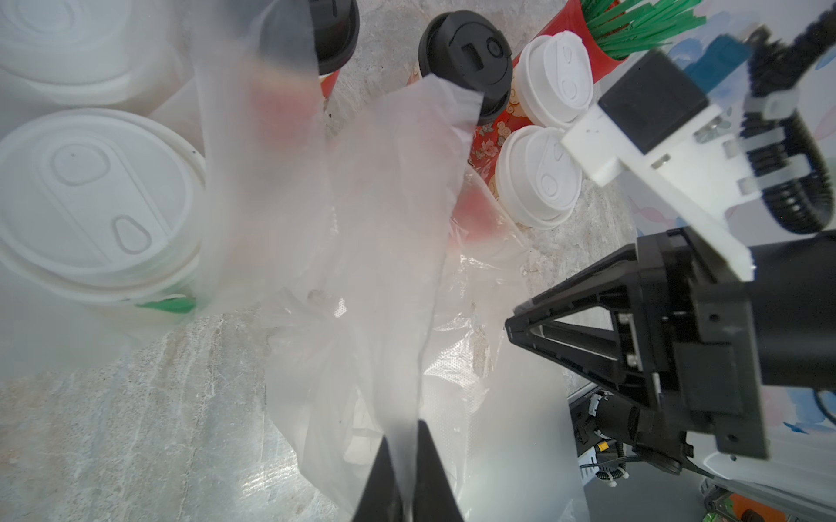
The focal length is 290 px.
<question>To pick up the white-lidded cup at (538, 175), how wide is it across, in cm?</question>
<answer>7.5cm</answer>
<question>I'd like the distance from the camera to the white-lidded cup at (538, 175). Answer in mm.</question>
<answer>244mm</answer>
